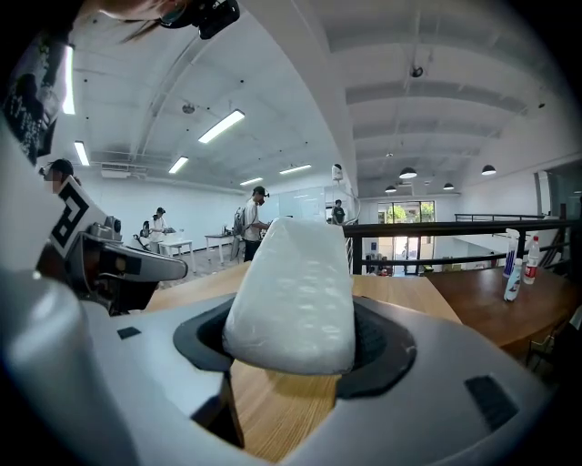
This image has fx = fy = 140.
> What's the depth to pixel (357, 144)?
(1) 12.4 ft
(2) 21.6 ft
(3) 37.4 ft
(1)
> Figure out whether pixel (228, 193) or pixel (278, 129) is nearer the camera.
(1) pixel (228, 193)
(2) pixel (278, 129)
(2)
> Determine the distance from pixel (280, 167) to pixel (281, 121).
(1) 16.1 ft
(2) 9.1 ft
(2)
> How far into the scene is pixel (231, 200), counting from the camera?
(1) 19.6 ft
(2) 27.9 ft
(1)
> Depth estimate for pixel (281, 121), please.
(1) 19.1 ft
(2) 5.3 ft
(3) 10.1 ft
(4) 36.2 ft
(3)
> Distance from pixel (228, 193) to pixel (231, 200)?
(1) 0.6 ft
(2) 1.2 ft
(2)
> Estimate depth: pixel (280, 167).
(1) 13.6 ft
(2) 19.1 ft
(2)
> How far from the camera would you say pixel (396, 170) is?
(1) 30.5 ft
(2) 61.0 ft
(3) 15.3 ft
(3)
